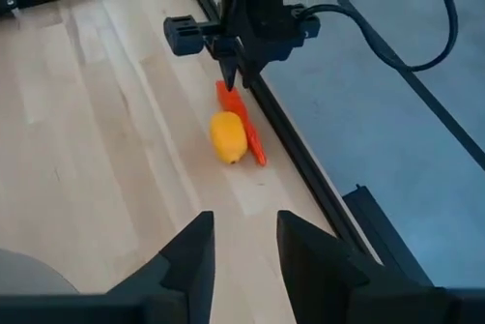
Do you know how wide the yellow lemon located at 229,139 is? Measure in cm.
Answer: The width of the yellow lemon located at 229,139 is 4.5 centimeters.
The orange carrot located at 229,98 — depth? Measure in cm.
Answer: The orange carrot located at 229,98 sits 46.5 centimeters from the camera.
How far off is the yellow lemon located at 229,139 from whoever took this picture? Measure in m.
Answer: The z-distance from the camera to the yellow lemon located at 229,139 is 0.424 meters.
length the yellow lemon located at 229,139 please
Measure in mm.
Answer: Taking its longest dimension, the yellow lemon located at 229,139 measures about 72 millimeters.
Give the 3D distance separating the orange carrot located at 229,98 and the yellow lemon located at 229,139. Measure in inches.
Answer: Measured point to point, the orange carrot located at 229,98 and the yellow lemon located at 229,139 are 3.1 inches apart.
